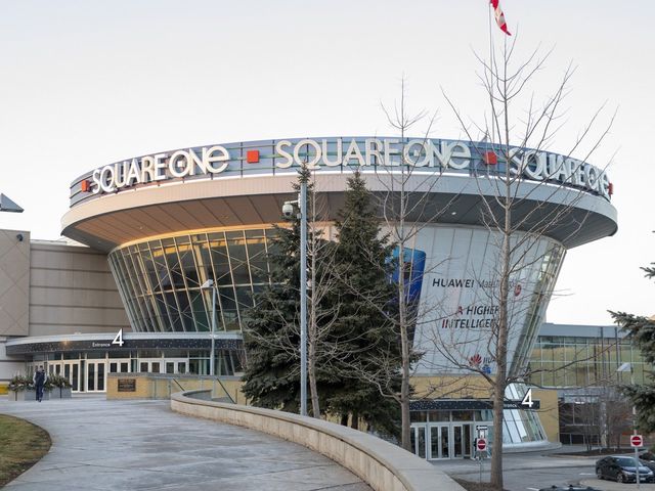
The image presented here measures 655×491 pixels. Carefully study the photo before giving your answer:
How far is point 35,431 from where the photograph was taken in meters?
19.4

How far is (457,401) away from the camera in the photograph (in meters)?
51.4

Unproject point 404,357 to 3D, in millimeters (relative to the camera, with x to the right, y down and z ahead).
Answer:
(1940, 2814, 22438)

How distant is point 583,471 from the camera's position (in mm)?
48406

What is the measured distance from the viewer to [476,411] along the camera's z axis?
53188 mm

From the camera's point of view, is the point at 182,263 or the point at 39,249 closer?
the point at 182,263

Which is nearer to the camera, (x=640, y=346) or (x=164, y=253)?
(x=640, y=346)

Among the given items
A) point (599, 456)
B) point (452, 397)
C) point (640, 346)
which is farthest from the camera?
point (599, 456)

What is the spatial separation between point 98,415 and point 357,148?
29518 millimetres

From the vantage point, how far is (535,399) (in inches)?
2267

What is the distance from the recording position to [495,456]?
1836 cm

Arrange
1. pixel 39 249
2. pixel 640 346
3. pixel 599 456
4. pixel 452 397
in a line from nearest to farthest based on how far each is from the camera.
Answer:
pixel 640 346 < pixel 452 397 < pixel 599 456 < pixel 39 249

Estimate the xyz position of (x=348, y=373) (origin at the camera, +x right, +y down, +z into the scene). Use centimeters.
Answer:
(68, 413, 2875)

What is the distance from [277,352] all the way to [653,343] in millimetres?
15289

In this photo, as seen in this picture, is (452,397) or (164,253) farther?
(164,253)

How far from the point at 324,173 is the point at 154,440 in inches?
1387

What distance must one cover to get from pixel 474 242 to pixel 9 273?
123 feet

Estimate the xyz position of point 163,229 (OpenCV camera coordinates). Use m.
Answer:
(-11.02, -1.06, 59.97)

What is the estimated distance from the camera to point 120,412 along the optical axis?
2620cm

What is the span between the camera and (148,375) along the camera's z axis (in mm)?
37000

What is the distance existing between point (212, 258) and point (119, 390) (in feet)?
73.8

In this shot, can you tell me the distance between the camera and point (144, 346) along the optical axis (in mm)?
57688

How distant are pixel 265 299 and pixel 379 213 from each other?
74.8ft
